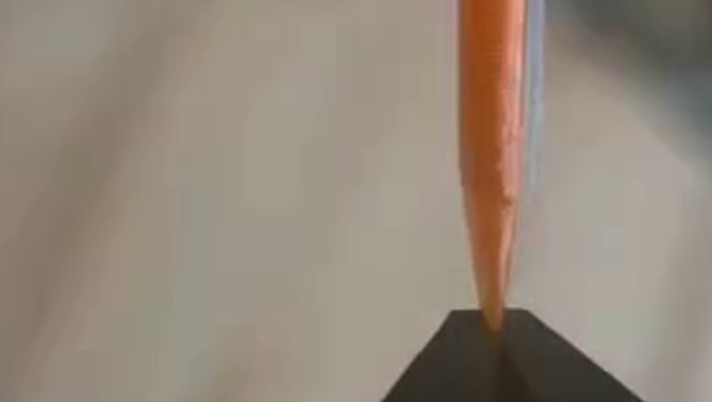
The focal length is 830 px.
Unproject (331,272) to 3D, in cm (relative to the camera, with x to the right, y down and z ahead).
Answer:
(-0.6, 1.9, 22.5)

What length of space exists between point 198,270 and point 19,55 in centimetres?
6.3

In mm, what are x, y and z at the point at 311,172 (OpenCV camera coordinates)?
(-11, -7, 216)

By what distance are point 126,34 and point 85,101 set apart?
0.056 feet

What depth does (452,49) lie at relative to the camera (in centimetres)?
23.7

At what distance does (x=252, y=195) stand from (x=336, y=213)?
0.026m

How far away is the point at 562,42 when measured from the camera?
0.866ft

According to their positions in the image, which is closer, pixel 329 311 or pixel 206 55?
pixel 206 55

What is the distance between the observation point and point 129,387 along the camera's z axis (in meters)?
0.196

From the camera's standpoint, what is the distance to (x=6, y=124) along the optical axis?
0.566ft

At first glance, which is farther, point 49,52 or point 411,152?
point 411,152

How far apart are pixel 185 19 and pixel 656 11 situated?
0.588 ft

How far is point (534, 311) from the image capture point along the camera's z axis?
275mm

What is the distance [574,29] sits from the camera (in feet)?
0.873

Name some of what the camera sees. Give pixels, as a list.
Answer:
- thin orange utensil [493,19]

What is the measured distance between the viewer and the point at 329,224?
0.727 ft

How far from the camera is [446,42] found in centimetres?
23.6

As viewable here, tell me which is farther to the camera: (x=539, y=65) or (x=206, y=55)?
(x=539, y=65)
